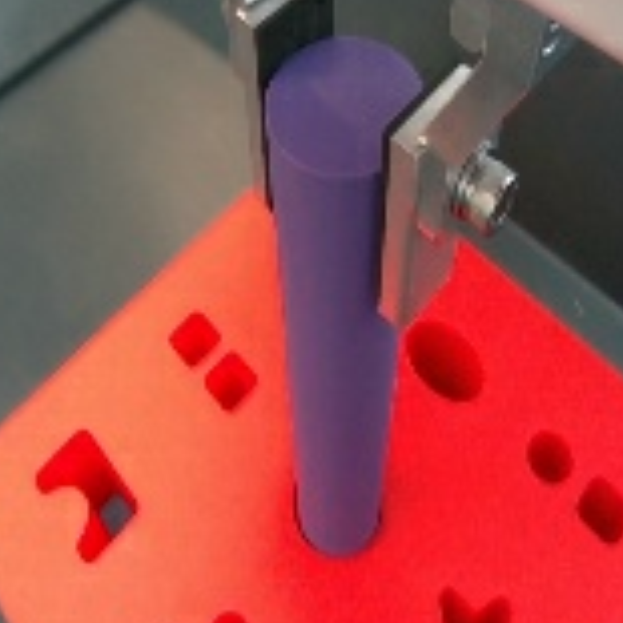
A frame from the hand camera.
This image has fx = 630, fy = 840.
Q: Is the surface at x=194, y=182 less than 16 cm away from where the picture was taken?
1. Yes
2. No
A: 2
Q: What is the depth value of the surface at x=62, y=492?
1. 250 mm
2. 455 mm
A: 1
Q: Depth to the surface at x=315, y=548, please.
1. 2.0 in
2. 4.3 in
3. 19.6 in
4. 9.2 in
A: 4
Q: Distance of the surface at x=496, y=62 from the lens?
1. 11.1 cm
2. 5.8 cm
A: 1
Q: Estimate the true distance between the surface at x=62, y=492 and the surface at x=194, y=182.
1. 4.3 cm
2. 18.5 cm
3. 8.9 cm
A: 2
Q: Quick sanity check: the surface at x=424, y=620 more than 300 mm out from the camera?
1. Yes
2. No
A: 2
